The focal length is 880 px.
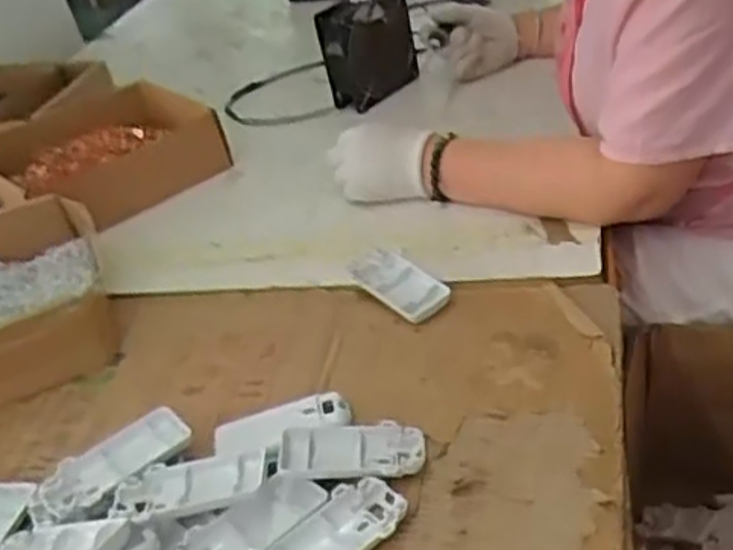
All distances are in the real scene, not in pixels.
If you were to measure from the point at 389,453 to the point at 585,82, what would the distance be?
41.1cm

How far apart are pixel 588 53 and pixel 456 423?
0.365m

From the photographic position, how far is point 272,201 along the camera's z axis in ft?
2.923

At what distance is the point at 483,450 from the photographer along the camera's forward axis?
0.597 metres

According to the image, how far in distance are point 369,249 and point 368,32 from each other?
33.4 centimetres

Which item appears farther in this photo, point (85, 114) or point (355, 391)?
point (85, 114)

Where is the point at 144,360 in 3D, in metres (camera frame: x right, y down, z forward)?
(-0.170, 0.068, 0.740)

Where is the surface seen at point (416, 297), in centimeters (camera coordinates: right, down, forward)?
(4.2, 1.8, 72.4)

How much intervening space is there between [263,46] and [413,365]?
70.1 centimetres

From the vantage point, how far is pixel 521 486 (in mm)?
565

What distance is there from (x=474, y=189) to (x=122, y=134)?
1.325 ft

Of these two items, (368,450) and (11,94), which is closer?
(368,450)

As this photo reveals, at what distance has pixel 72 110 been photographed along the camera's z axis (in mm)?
1071

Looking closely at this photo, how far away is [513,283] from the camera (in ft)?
2.379

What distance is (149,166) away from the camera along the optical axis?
3.143ft

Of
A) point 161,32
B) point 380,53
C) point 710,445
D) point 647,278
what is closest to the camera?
point 647,278

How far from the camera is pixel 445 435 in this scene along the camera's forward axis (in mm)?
617

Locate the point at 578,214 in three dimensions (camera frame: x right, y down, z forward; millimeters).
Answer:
(186, -53, 756)

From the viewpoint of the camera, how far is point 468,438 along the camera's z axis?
610 millimetres

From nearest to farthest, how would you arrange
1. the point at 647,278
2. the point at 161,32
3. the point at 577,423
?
the point at 577,423 < the point at 647,278 < the point at 161,32

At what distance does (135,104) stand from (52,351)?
0.416 metres

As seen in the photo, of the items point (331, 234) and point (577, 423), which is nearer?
point (577, 423)

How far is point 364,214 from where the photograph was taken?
0.844 m
